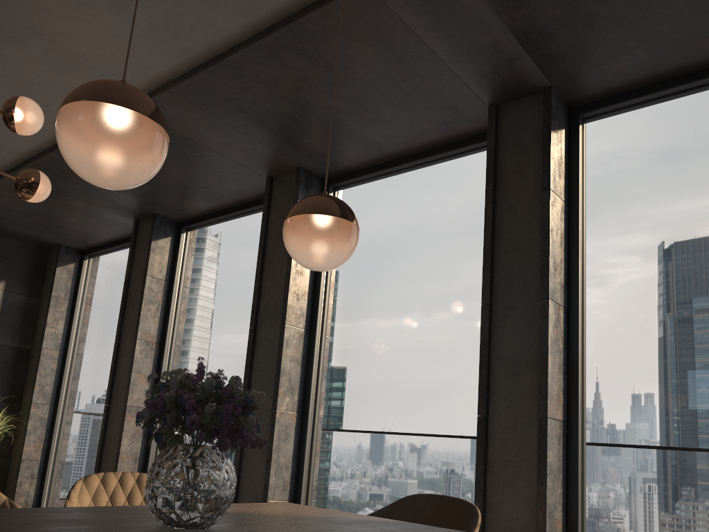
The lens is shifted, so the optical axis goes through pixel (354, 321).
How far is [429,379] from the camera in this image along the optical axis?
3.81m

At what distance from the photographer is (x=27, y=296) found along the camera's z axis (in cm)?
697

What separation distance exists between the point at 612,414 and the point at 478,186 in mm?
1625

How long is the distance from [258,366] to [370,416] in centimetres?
95

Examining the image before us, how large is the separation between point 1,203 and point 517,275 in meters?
5.01

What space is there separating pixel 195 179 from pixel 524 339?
3.04 meters

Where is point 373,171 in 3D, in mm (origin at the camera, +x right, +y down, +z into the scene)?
(138, -1090, 4428)

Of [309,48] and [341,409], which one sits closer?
[309,48]

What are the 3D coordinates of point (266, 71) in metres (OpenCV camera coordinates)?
(-0.49, -1.40, 3.42)

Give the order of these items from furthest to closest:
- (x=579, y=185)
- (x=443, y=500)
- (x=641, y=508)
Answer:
1. (x=579, y=185)
2. (x=641, y=508)
3. (x=443, y=500)

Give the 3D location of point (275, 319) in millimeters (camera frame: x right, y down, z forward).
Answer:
(-575, -17, 4432)

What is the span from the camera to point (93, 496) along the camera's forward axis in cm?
213

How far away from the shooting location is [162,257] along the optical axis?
5781 millimetres

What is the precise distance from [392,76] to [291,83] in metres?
0.59

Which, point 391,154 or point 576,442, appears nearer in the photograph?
point 576,442

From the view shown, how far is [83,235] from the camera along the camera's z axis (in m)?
6.61

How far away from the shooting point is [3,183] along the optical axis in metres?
5.32

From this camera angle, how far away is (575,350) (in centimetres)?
322

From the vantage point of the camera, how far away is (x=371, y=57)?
3.23m

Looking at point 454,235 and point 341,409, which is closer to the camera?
point 454,235

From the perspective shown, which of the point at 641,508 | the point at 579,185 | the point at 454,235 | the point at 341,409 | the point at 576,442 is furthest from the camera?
the point at 341,409

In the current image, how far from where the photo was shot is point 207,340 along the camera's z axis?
5341mm

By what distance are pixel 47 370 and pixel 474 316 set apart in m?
5.16
